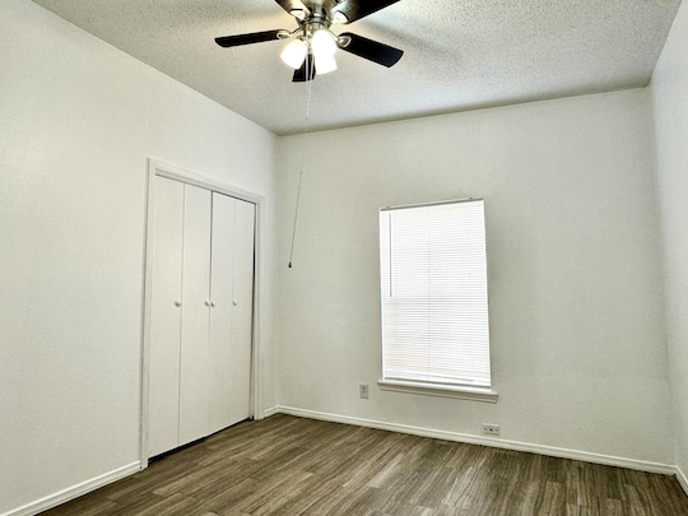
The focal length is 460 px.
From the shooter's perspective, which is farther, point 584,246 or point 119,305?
point 584,246

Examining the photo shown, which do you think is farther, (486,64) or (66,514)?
(486,64)

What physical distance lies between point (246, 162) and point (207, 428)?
89.7 inches

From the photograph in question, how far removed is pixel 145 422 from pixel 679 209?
11.5 feet

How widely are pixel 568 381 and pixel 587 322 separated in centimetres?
45

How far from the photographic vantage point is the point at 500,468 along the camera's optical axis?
3199 mm

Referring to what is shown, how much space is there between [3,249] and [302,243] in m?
2.57

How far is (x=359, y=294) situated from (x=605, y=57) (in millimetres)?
2519

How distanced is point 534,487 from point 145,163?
3246mm

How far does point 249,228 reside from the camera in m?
4.17

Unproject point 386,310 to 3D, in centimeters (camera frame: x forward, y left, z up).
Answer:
(407, -37, -46)

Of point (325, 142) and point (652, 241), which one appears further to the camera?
point (325, 142)

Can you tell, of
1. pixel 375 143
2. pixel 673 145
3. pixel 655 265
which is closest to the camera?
pixel 673 145

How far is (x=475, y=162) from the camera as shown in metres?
3.84

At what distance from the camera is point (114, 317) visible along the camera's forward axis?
110 inches

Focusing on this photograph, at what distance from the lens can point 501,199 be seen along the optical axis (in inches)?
147

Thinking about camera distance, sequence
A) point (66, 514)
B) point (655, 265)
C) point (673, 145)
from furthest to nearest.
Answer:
point (655, 265) > point (673, 145) > point (66, 514)

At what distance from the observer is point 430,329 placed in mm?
3894

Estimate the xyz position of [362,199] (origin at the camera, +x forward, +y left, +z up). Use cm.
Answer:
(422, -16, 54)

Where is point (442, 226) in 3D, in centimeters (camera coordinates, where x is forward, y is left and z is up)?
(389, -82, 27)

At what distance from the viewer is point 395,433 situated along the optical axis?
390 cm

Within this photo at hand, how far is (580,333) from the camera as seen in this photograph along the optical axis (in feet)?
11.3

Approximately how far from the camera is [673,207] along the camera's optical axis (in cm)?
286
